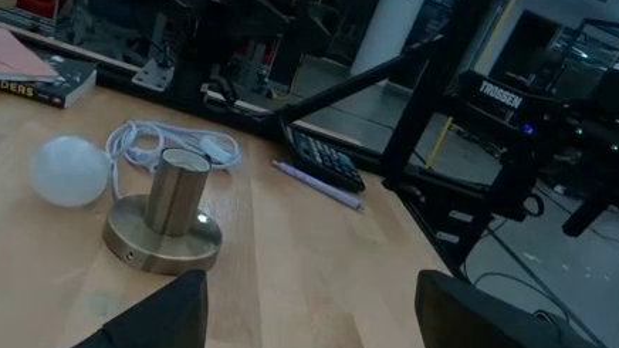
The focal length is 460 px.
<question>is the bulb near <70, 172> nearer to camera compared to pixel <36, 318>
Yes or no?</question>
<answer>No.</answer>
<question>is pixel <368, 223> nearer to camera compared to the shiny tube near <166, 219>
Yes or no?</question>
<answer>No.</answer>
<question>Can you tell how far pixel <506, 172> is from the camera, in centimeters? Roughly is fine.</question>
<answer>81</answer>
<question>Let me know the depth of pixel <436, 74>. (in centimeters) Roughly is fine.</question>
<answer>73</answer>
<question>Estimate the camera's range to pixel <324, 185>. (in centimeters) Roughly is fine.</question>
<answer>61</answer>
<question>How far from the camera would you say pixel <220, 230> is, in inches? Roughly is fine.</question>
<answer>16</answer>
